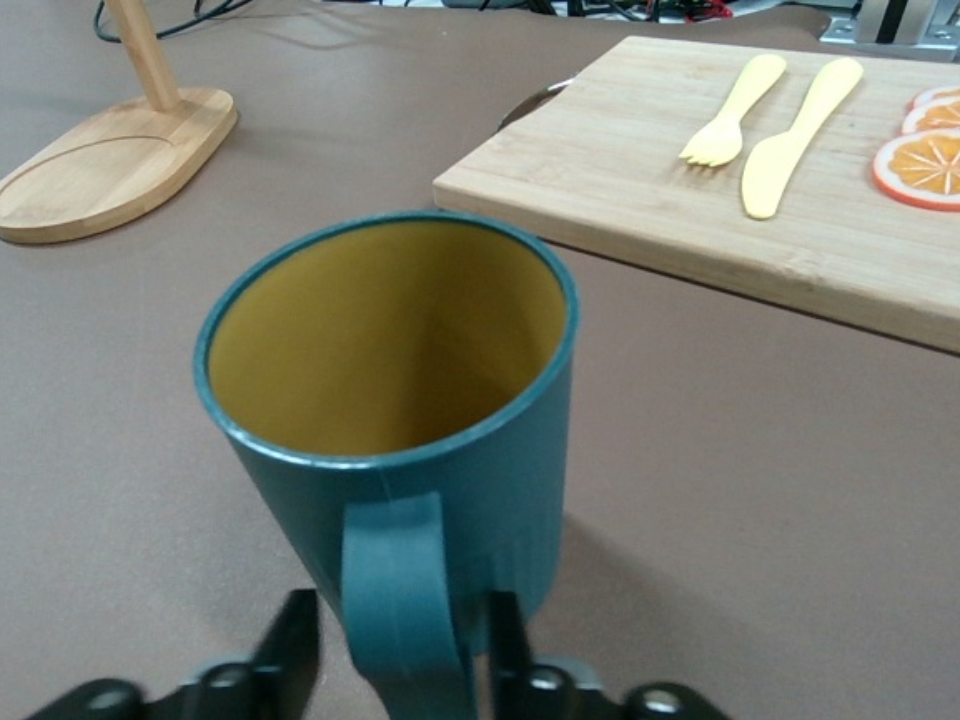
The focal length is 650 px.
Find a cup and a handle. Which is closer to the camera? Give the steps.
Cup: pixel (381, 366), depth ≈ 19.2 cm
Handle: pixel (405, 647), depth ≈ 10.7 cm
Comparison: 10.7 < 19.2
Closer to the camera: handle
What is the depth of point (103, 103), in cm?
56.1
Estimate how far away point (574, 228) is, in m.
0.307
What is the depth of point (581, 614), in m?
0.186
